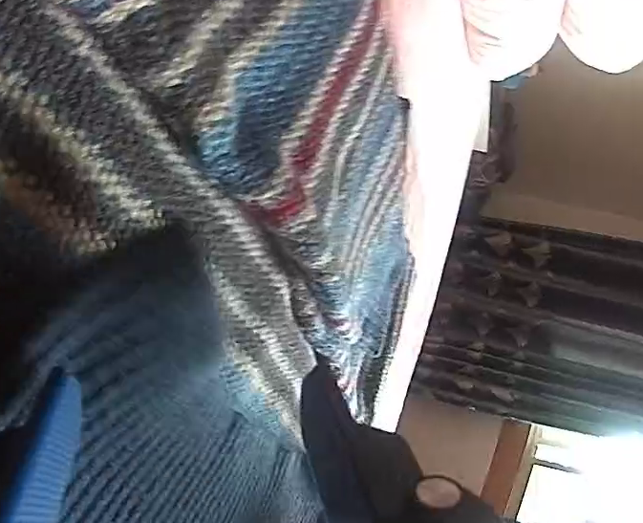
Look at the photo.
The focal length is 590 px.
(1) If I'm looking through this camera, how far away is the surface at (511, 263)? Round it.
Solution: 289 cm
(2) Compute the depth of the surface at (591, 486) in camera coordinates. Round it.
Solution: 254 cm
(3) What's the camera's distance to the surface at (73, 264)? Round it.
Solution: 14 cm
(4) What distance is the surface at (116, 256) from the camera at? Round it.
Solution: 16 cm
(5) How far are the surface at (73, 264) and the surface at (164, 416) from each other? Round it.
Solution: 8 cm
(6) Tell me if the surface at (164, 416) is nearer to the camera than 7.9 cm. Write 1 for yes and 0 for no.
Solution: 0
